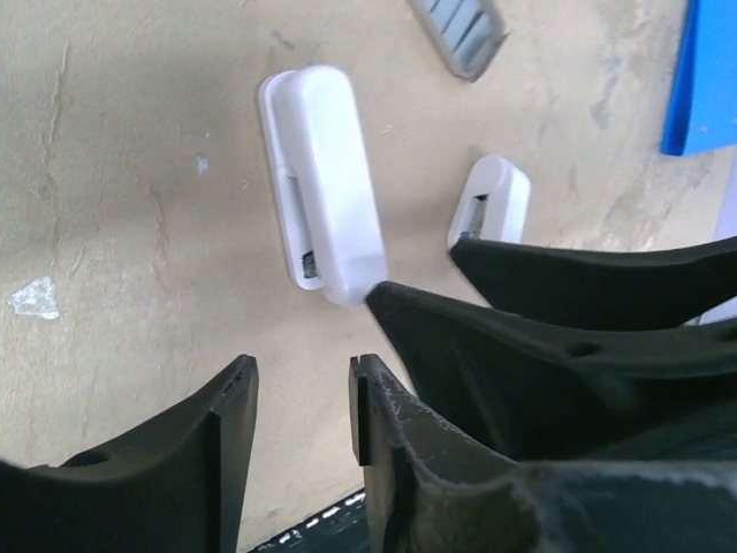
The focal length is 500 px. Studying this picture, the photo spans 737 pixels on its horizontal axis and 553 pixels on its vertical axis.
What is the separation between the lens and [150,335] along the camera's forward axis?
0.215 m

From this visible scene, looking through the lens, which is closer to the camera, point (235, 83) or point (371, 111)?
point (235, 83)

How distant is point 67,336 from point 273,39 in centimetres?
15.5

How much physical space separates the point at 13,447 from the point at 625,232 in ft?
1.710

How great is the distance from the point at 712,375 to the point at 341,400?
0.222 meters

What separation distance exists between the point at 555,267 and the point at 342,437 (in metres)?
0.180

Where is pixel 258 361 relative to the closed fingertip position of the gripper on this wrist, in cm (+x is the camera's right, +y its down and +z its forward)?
(-4.1, 1.8, 11.0)

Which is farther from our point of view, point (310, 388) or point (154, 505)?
point (310, 388)

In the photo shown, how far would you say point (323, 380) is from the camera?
29.1cm

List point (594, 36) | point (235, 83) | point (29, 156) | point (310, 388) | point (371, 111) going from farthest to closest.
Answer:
1. point (594, 36)
2. point (310, 388)
3. point (371, 111)
4. point (235, 83)
5. point (29, 156)

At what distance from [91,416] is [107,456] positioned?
0.163 m

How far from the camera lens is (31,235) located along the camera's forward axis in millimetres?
175

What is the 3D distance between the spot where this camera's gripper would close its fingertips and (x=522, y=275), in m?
0.107

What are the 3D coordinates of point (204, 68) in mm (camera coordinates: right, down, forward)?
(-68, -86, 201)

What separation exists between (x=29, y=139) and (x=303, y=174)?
0.334ft

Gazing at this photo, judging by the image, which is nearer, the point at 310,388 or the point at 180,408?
the point at 180,408

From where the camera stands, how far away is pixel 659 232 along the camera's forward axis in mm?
560

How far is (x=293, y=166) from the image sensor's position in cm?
21.8

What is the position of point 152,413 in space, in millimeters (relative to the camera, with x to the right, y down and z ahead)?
(-102, 64, 225)

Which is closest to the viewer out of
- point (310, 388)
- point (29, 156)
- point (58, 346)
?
point (29, 156)

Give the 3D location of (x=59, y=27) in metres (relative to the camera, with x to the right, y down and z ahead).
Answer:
(-0.108, -0.087, 0.165)

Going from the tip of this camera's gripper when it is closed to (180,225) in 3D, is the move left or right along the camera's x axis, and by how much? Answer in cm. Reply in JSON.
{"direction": "left", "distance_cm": 6.5}

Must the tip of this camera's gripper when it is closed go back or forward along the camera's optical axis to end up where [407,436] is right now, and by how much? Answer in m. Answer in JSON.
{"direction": "back", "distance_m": 0.062}

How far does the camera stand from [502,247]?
0.214 metres

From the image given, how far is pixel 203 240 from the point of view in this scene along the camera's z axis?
0.723 feet

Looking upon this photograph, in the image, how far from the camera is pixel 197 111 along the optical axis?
0.669ft

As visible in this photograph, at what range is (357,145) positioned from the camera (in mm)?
212
